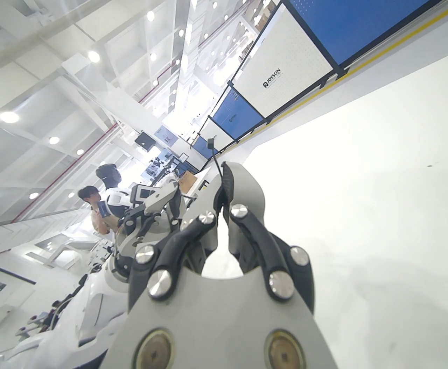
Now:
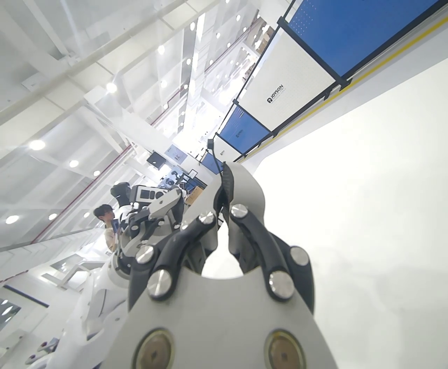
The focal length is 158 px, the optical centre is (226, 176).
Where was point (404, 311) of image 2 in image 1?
[370, 299]
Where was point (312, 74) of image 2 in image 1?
[310, 59]
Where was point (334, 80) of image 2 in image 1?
[331, 68]
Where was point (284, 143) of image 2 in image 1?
[278, 131]
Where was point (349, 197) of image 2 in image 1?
[333, 193]
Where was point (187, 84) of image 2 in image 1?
[179, 59]
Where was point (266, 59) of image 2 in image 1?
[265, 38]
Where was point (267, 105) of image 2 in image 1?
[263, 90]
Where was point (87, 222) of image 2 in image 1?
[72, 202]
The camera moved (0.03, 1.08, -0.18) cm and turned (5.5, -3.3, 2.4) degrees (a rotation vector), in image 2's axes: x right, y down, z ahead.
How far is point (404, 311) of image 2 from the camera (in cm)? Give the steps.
Match in image 1: (370, 299)
Lens distortion: small
With the camera's turn undone = (370, 299) rotated by (-5.5, 3.3, -2.4) degrees = (408, 327)
Disparity in y = 327 - 311 = 16 px
Pixels from centre = 327 - 176 = 151 px
Depth = (focal length × move down - pixels from centre × move ahead) / disparity = (158 × 1.08 - 151 × (-0.18)) / 16 = (170.64 - (-27.18)) / 16 = 197.82 / 16 = 12.4 cm
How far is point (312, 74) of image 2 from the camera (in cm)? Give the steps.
Match in image 1: (310, 59)
Lens distortion: small
With the camera's turn undone = (310, 59) rotated by (-5.5, 3.3, -2.4) degrees = (312, 75)
Disparity in y = 75 - 74 = 1 px, too small to triangulate
Depth ≈ 211.2 cm
